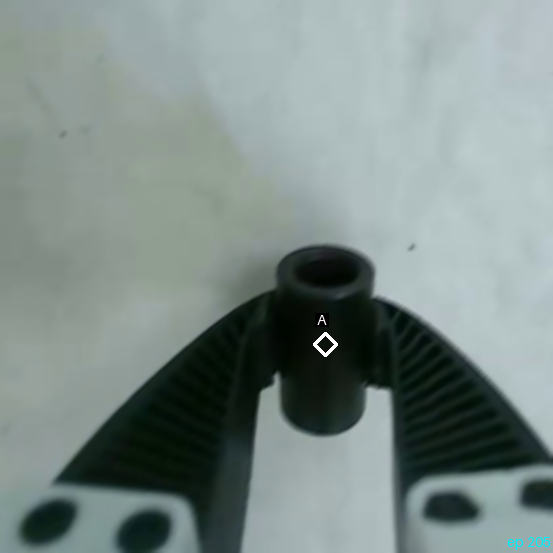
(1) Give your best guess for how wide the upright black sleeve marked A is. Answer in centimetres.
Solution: 2.4 cm
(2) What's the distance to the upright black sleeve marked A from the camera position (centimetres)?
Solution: 12.0 cm
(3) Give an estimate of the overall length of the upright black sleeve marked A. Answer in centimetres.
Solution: 4.2 cm
